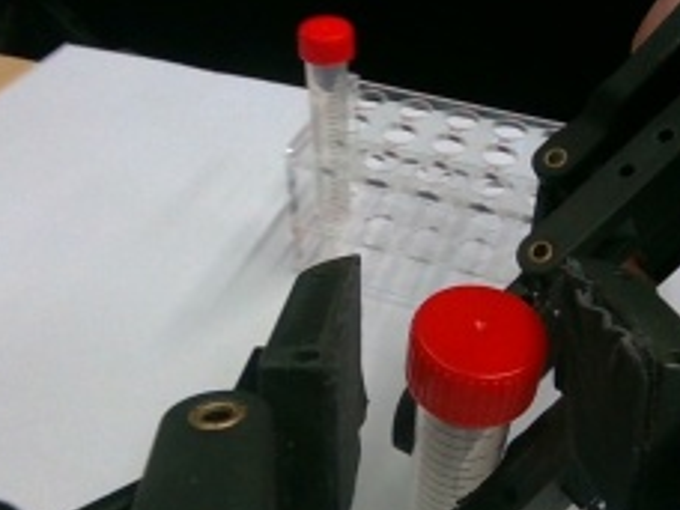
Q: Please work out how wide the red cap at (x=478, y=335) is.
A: Approximately 20 millimeters.
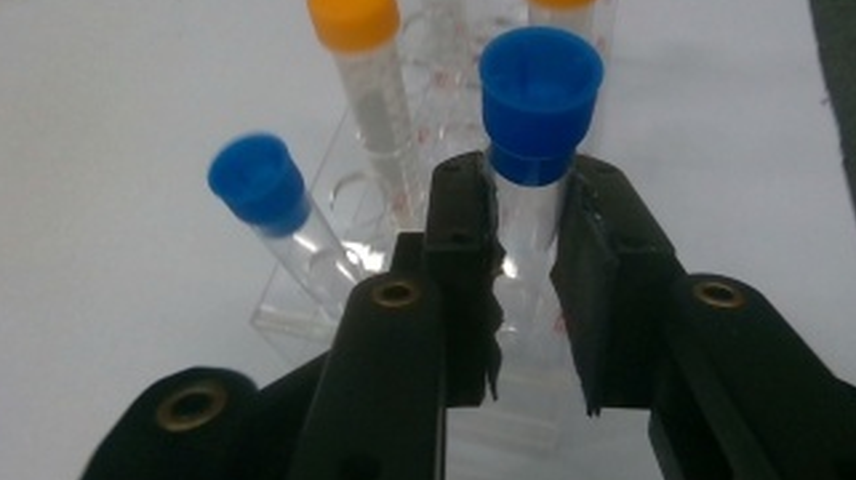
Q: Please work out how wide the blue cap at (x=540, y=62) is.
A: Approximately 13 millimeters.
